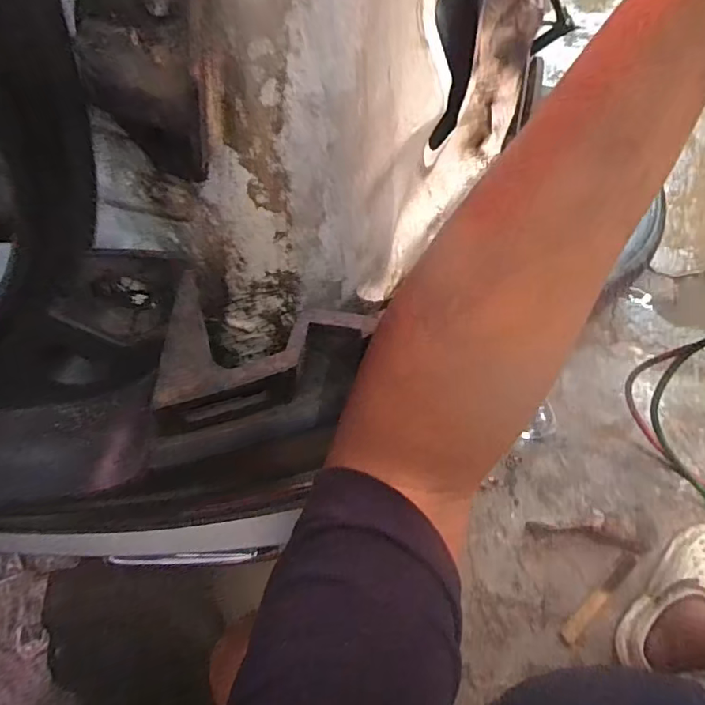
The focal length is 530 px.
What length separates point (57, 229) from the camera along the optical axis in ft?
0.891

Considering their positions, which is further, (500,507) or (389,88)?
(500,507)

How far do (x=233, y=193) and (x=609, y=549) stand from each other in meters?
0.954

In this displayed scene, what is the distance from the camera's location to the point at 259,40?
0.209m

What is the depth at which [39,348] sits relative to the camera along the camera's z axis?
328mm

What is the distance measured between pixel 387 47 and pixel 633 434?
3.286 ft

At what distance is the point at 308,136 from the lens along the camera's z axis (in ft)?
0.793

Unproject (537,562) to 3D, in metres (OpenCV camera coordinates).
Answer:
(0.329, 0.372, 0.933)

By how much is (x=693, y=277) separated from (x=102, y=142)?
50.90 inches

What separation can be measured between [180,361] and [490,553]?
32.48 inches

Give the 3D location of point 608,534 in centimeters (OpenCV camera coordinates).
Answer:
(45.1, 32.0, 92.4)

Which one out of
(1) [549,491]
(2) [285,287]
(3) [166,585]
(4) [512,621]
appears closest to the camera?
(2) [285,287]

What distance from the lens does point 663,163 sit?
0.683 ft

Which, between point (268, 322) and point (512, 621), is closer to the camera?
point (268, 322)

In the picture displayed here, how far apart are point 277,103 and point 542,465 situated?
0.928 meters

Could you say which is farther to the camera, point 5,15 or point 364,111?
point 364,111

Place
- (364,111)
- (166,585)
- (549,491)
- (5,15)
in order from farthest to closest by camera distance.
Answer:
(549,491), (166,585), (364,111), (5,15)

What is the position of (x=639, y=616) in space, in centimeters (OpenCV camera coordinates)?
(47.5, 43.7, 87.0)

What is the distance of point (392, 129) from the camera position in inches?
11.04

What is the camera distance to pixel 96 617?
75.6 cm

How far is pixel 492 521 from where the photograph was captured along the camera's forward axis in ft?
3.153

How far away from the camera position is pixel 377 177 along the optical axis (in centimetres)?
28.6

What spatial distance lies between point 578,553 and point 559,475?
13.9 centimetres
